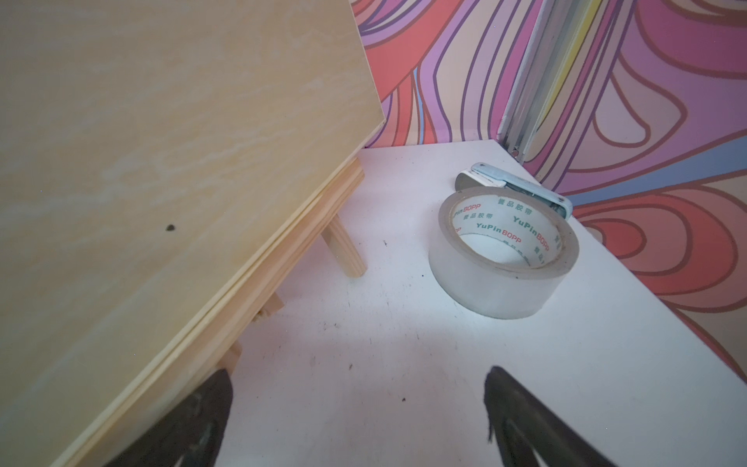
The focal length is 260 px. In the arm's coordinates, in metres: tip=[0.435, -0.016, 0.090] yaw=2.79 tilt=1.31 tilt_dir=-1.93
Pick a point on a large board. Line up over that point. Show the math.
Large board: at (188, 114)
Where the gripper would land: (360, 442)
Error right in the image ≈ -0.068 m
Error up in the image ≈ 0.067 m
Image right, in the arm's axes = (cos(yaw), sin(yaw)) = (cos(2.79), sin(2.79)) = (-0.939, 0.344)
Image up, in the arm's axes = (-sin(yaw), cos(yaw)) = (-0.344, -0.939)
Move = error right * image right + error up * image up = -0.068 * (-0.939, 0.344) + 0.067 * (-0.344, -0.939) = (0.041, -0.086) m
Target = tip + move = (0.435, -0.016) + (0.041, -0.086) = (0.476, -0.102) m
Distance to move = sqrt(0.041^2 + (-0.086)^2) = 0.095 m
Lined up already (within 0.02 m)? 0.095 >= 0.02, so no
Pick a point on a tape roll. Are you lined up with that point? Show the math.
Tape roll: at (504, 245)
Where the gripper would land: (360, 442)
Error right in the image ≈ 0.136 m
Error up in the image ≈ 0.141 m
Image right, in the arm's axes = (cos(yaw), sin(yaw)) = (cos(2.79), sin(2.79)) = (-0.939, 0.344)
Image up, in the arm's axes = (-sin(yaw), cos(yaw)) = (-0.344, -0.939)
Move = error right * image right + error up * image up = 0.136 * (-0.939, 0.344) + 0.141 * (-0.344, -0.939) = (-0.176, -0.086) m
Target = tip + move = (0.435, -0.016) + (-0.176, -0.086) = (0.259, -0.102) m
Distance to move = sqrt((-0.176)^2 + (-0.086)^2) = 0.196 m
Lined up (within 0.02 m)? 0.196 >= 0.02, so no
